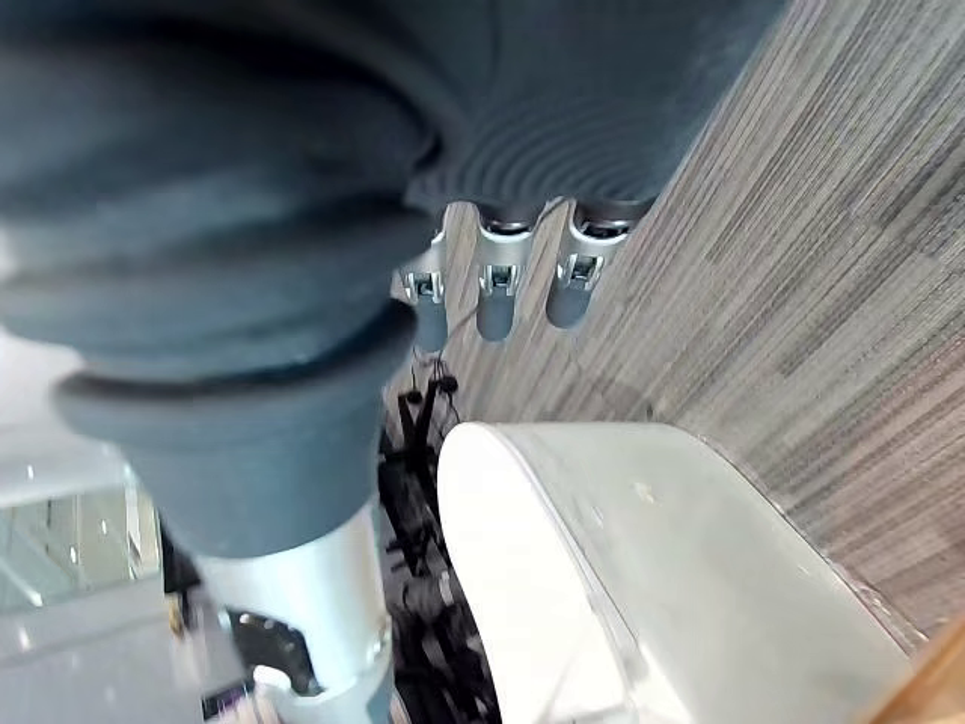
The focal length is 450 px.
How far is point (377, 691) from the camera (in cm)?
9.3
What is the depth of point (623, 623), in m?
0.448
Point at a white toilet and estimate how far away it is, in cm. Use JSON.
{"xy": [634, 573], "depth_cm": 49.0}
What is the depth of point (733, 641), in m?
0.470
